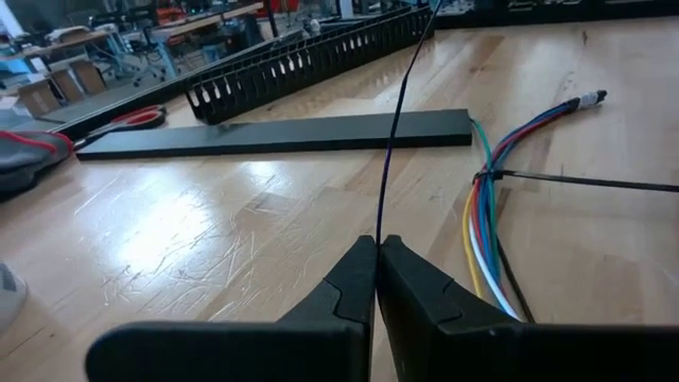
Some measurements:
Q1. Guess how far the spot at pixel 624,261 is from the lens. No need to be exact.
A1. 0.15m.

Q2. Guess how far the spot at pixel 161,151 is from the lens. No need to be exact.
A2. 0.34m.

Q3. Guess how far the spot at pixel 440,50 is from the lens. No need to be exact.
A3. 0.49m.

Q4. Guess how far the spot at pixel 407,333 is from the lens. No need to be exact.
A4. 0.07m.

